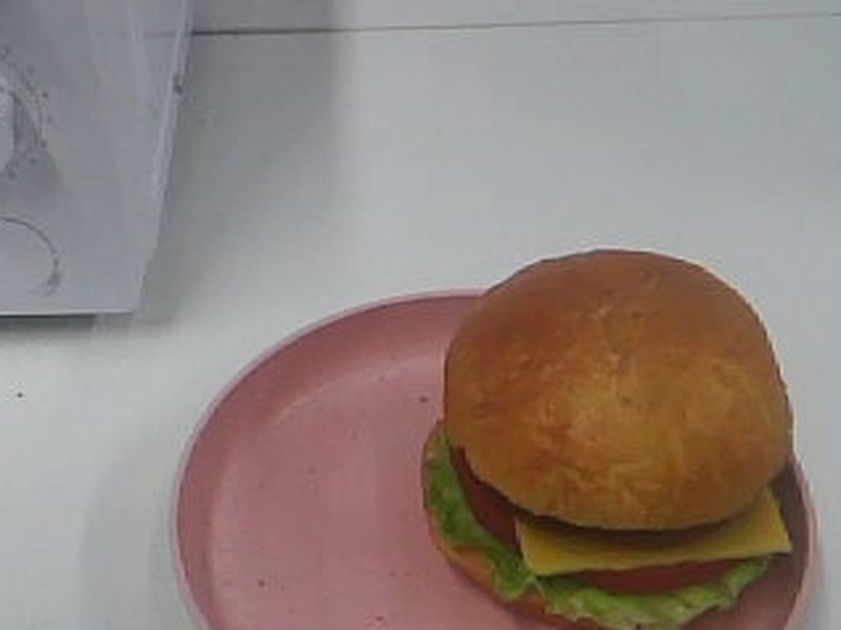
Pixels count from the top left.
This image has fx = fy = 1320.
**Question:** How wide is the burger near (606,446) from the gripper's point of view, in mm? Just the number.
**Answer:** 120

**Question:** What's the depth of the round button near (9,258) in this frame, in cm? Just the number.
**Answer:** 49.6

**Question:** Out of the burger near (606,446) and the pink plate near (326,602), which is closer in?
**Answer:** burger

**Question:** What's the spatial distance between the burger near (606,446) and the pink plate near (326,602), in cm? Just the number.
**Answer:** 11.8

